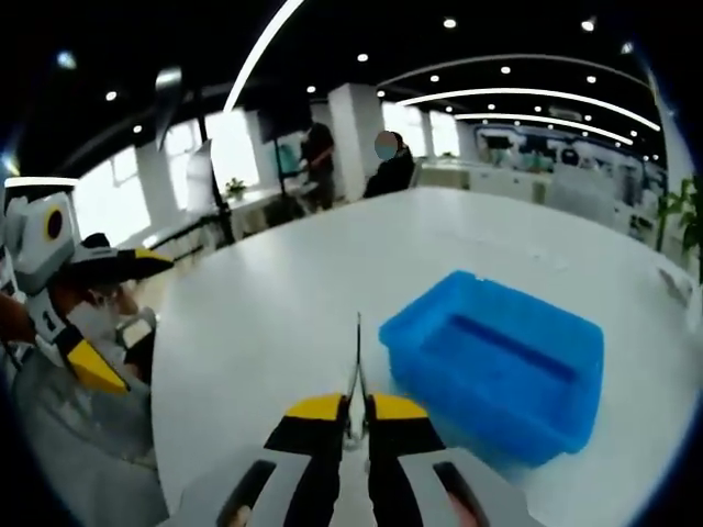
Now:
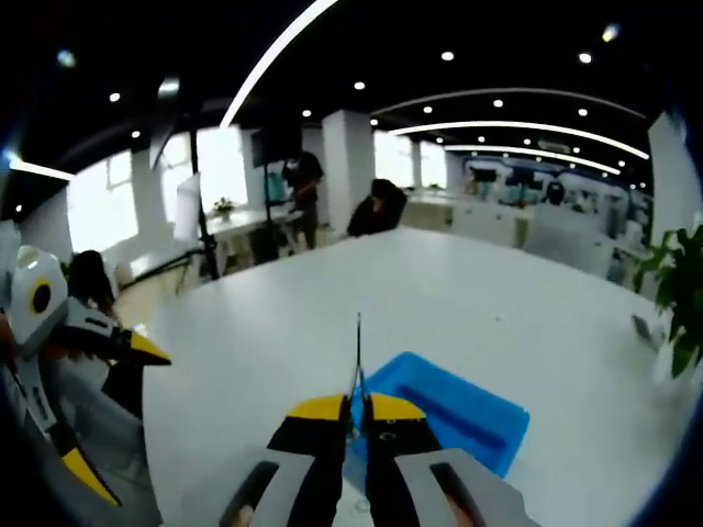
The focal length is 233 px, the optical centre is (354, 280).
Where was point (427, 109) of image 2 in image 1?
[434, 77]
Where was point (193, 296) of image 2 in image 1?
[207, 264]
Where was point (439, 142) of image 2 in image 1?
[449, 111]
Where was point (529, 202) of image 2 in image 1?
[545, 169]
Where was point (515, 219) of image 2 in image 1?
[532, 183]
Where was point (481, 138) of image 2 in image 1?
[491, 106]
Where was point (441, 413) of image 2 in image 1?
[500, 341]
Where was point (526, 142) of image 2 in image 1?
[537, 109]
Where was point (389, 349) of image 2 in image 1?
[430, 283]
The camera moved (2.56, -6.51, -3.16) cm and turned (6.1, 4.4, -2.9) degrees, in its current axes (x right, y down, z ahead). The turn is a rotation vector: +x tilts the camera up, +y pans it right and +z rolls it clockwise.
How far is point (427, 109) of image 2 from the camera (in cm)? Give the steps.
Match in image 1: (434, 77)
Lens distortion: too large to triangulate
Depth ≈ 343.3 cm
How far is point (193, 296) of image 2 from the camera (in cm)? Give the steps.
Match in image 1: (207, 264)
Lens distortion: too large to triangulate
Depth ≈ 55.2 cm
